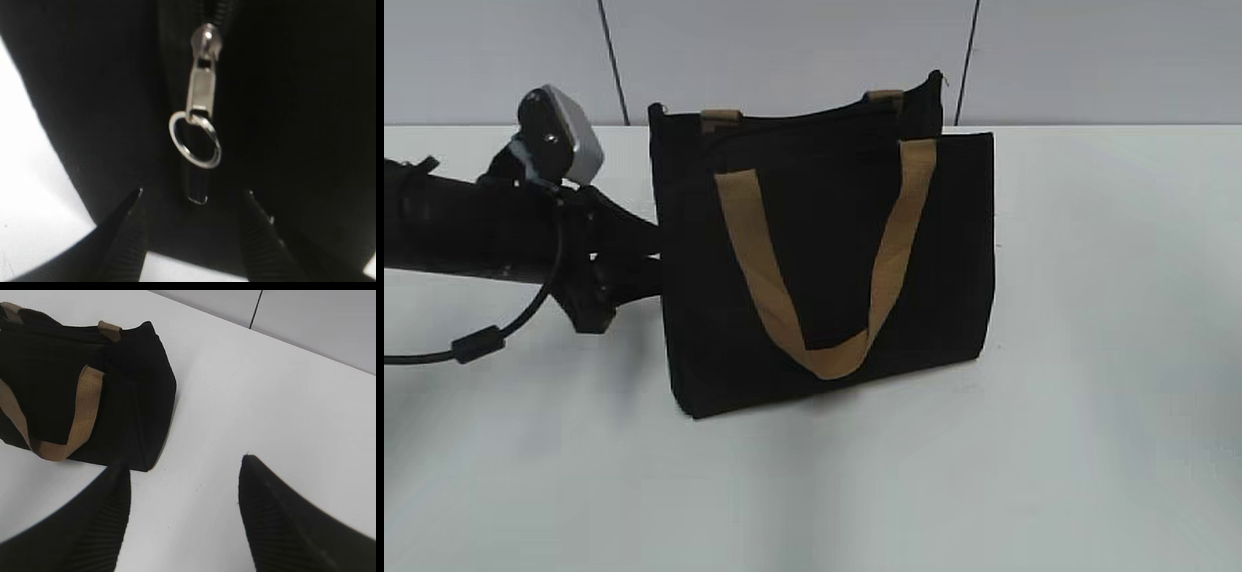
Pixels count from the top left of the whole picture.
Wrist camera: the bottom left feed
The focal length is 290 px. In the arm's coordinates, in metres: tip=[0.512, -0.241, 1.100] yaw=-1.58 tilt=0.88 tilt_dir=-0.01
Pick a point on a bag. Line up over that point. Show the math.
Bag: pixel (88, 390)
Going straight down, the gripper lands at: (182, 536)
Error right in the image ~ -0.101 m
Error up in the image ~ 0.137 m
Image right, in the arm's axes = (cos(yaw), sin(yaw)) = (cos(-1.58), sin(-1.58)) = (-0.009, -1.000)
Image up, in the arm's axes = (-sin(yaw), cos(yaw)) = (1.000, -0.009)
Move = error right * image right + error up * image up = -0.101 * (-0.009, -1.000) + 0.137 * (1.000, -0.009) = (0.138, 0.100) m
Goal = tip + move = (0.512, -0.241) + (0.138, 0.100) = (0.650, -0.141) m
Length of the move = sqrt(0.138**2 + 0.100**2) = 0.170 m
Lined up already (within 0.02 m)? 0.170 >= 0.02, so no
